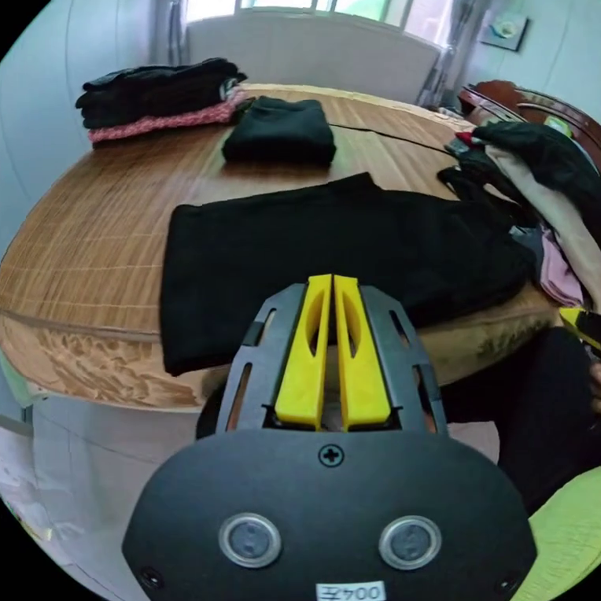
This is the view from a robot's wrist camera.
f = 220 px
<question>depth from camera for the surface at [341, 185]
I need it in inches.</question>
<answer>19.7</answer>
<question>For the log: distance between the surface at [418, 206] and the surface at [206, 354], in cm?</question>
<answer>60.0</answer>
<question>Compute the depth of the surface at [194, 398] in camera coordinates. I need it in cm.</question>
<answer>34.9</answer>
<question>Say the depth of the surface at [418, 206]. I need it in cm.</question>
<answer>51.2</answer>
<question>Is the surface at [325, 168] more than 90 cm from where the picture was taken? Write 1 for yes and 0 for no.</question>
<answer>0</answer>
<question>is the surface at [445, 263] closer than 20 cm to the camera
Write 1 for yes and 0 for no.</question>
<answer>0</answer>
